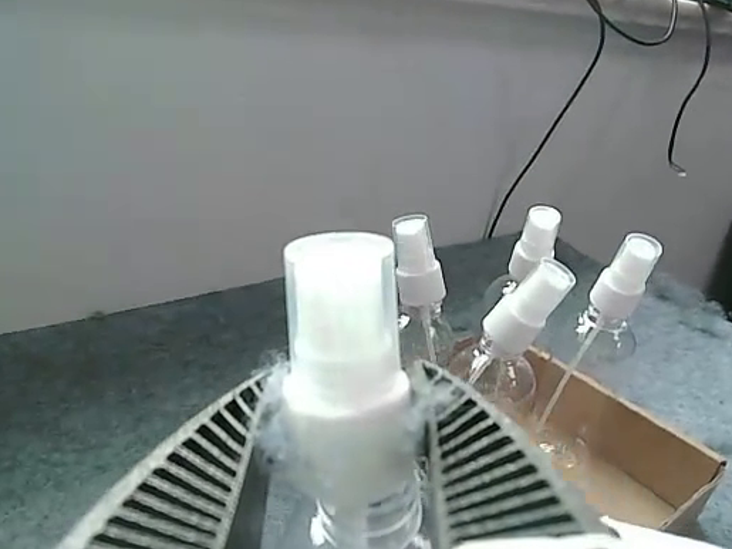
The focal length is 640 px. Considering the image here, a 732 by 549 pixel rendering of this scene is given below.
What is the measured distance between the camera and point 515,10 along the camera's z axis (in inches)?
26.06

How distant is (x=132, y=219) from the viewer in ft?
1.726

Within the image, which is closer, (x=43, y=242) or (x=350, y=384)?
(x=350, y=384)

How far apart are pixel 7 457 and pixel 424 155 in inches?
19.16

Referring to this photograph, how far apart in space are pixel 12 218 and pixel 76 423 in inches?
6.55

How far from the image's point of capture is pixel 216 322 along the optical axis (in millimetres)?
574

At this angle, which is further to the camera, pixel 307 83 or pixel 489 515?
pixel 307 83

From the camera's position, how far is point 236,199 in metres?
0.579

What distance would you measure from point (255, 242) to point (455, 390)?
0.508 metres

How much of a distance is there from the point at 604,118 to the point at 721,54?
0.225m

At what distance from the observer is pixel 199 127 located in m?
0.526

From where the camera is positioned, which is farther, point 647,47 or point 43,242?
point 647,47

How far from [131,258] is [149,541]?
1.590 feet

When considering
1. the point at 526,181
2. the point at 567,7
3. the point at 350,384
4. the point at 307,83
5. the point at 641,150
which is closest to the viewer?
the point at 350,384

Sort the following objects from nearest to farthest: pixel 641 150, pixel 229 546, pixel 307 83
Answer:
1. pixel 229 546
2. pixel 307 83
3. pixel 641 150

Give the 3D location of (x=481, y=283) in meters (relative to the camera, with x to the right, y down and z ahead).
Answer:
(0.129, 0.010, 0.725)

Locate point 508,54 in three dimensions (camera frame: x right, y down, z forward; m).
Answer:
(0.149, -0.231, 0.688)

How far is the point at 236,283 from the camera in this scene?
62.2cm

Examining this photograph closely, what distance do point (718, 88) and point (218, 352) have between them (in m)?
0.823

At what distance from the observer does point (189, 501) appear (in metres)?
0.097

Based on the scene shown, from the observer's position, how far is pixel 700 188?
1.061 m

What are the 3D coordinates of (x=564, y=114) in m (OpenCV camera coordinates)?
(0.238, -0.191, 0.785)

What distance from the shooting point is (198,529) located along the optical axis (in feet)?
0.302
